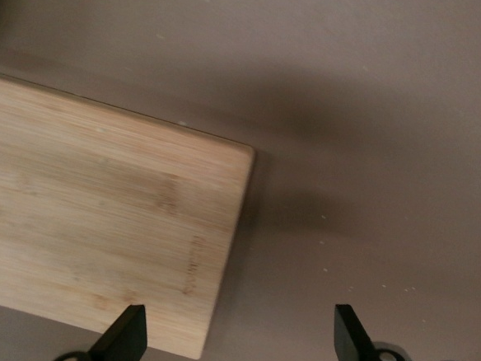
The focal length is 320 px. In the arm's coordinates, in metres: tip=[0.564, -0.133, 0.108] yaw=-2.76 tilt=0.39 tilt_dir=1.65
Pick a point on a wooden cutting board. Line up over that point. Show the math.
Wooden cutting board: pixel (119, 203)
Spot straight below the gripper: (264, 204)
Offset right in the picture ≈ -0.119 m
Offset up in the picture ≈ 0.005 m
Picture right, in the arm's axes = (cos(yaw), sin(yaw)) = (cos(-2.76), sin(-2.76)) = (-0.928, -0.372)
Picture up, in the arm's axes = (-sin(yaw), cos(yaw)) = (0.372, -0.928)
Move = offset right × picture right + offset up × picture up = -0.119 × (-0.928, -0.372) + 0.005 × (0.372, -0.928) = (0.112, 0.040) m
New position = tip + move = (0.564, -0.133) + (0.112, 0.040) = (0.676, -0.093) m
Length of the move = √(0.112² + 0.040²) = 0.119 m
Already lined up (within 0.02 m)? 0.119 ≥ 0.02, so no
